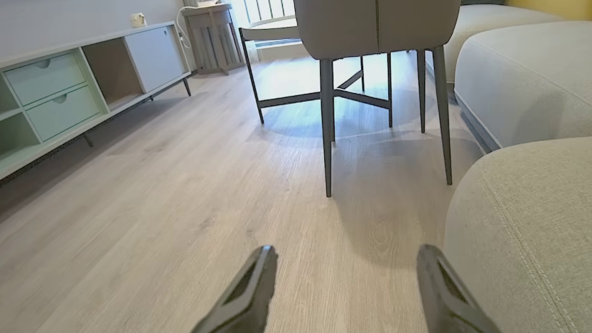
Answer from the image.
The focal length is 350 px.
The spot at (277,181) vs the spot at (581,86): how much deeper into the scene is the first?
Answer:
0.7 m
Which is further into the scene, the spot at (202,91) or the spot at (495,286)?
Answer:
the spot at (202,91)
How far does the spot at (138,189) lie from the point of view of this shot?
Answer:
1.5 m
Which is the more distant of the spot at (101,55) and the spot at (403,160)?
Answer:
the spot at (101,55)
